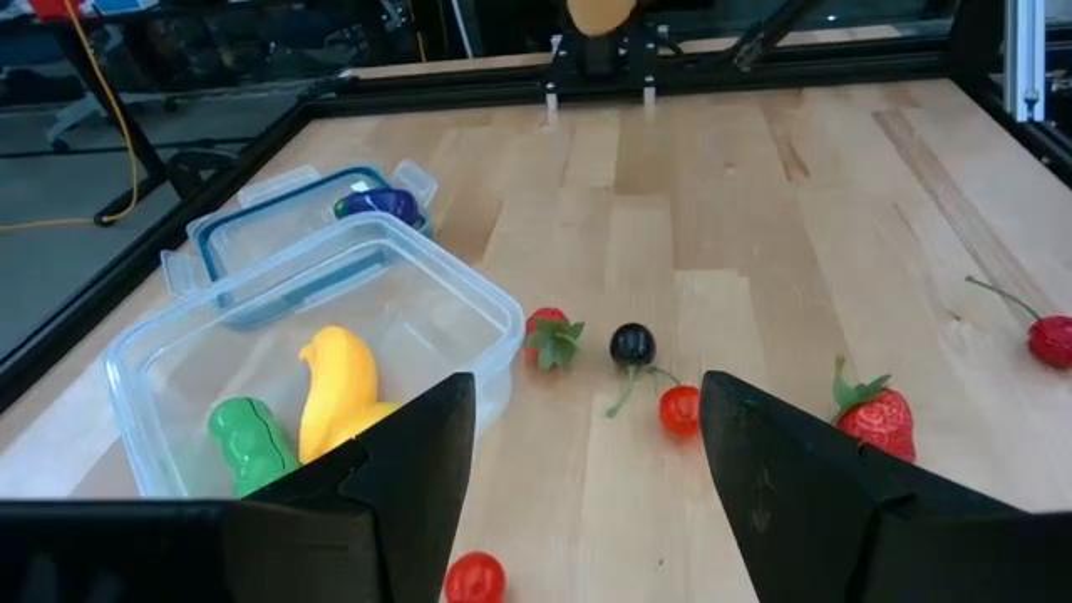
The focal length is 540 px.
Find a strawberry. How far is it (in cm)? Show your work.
Position in the image: (553, 334)
Opposite edges: (542, 369), (559, 309)
Apparent size = sqrt((559 - 542)^2 + (369 - 309)^2) = 62 px
Actual size ≈ 3.6 cm
Depth = focal length * actual size / apparent size = 540 * 3.6 / 62 = 31.4 cm
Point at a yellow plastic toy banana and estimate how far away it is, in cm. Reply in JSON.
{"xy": [344, 411], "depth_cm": 27.3}
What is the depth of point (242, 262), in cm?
44.3
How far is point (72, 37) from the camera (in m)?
2.075
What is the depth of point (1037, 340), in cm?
27.9
